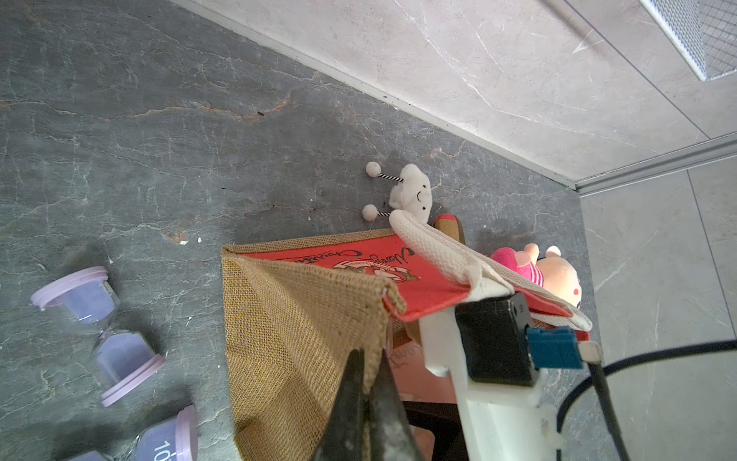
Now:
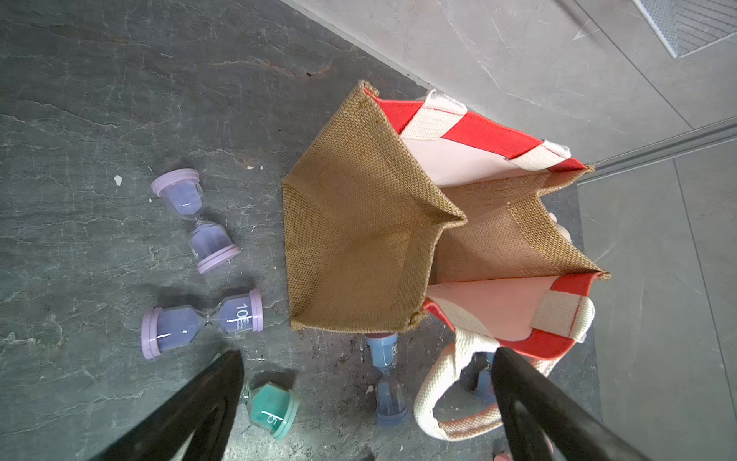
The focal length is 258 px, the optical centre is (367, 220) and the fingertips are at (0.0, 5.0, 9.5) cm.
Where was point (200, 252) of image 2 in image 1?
[105, 378]
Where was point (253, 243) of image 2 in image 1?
[189, 340]
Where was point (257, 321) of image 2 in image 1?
[183, 458]
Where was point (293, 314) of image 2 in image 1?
[239, 427]
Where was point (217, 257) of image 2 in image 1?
[129, 383]
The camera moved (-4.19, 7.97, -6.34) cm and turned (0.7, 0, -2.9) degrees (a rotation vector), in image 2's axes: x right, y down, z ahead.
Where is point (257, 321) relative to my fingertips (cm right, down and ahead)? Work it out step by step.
Same point in image 1: (183, 458)
Lens distortion: small
Corrected for the turn = (183, 458) rotated by (-0.7, 0, 2.9) degrees = (169, 454)
Disparity in y = 454 - 321 = 133 px
Pixels from centre = 454 - 220 = 234 px
Depth = (focal length * move down - pixels from centre * move ahead) / disparity = (258 * 7.97 - 234 * (-6.34)) / 133 = (2056.26 - (-1483.56)) / 133 = 3539.82 / 133 = 26.6 cm
Right of the camera: about -11.4 cm
Down from the camera: about 9.7 cm
Offset = (right, down, depth) - fingertips = (-11.4, 9.7, 26.6) - (0.0, 5.0, 9.5) = (-11.4, 4.7, 17.1) cm
Between the fingers? no
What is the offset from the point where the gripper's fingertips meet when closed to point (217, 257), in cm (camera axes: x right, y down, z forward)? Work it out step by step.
Same point in image 1: (129, 383)
Lens distortion: small
Corrected for the turn = (129, 383) rotated by (-0.7, 0, 2.9) degrees = (119, 375)
Disparity in y = 375 - 257 = 118 px
Pixels from centre = 375 - 220 = 155 px
Depth = (focal length * move down - pixels from centre * move ahead) / disparity = (258 * 7.97 - 155 * (-6.34)) / 118 = (2056.26 - (-982.7)) / 118 = 3038.96 / 118 = 25.8 cm
Right of the camera: about -15.0 cm
Down from the camera: about 3.4 cm
Offset = (right, down, depth) - fingertips = (-15.0, 3.4, 25.8) - (0.0, 5.0, 9.5) = (-15.0, -1.6, 16.3) cm
Between the fingers? no
